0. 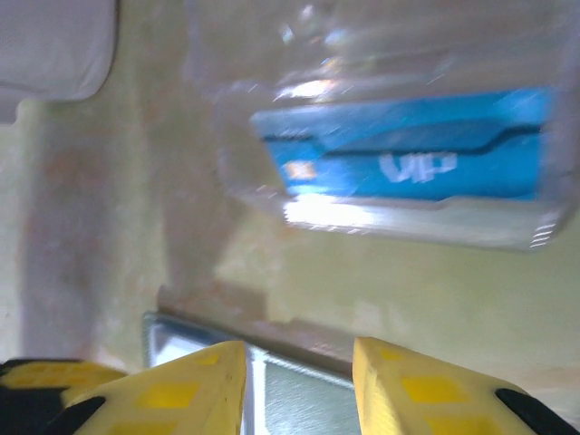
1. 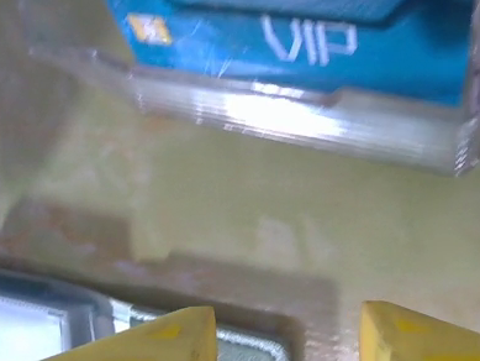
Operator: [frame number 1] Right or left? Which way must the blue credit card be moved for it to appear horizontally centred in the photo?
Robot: left
